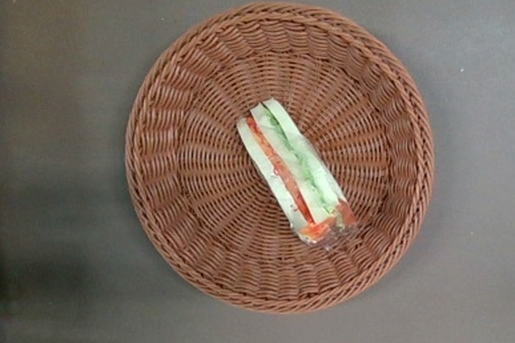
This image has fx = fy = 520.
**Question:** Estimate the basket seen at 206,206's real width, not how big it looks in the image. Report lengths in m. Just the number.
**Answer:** 0.291

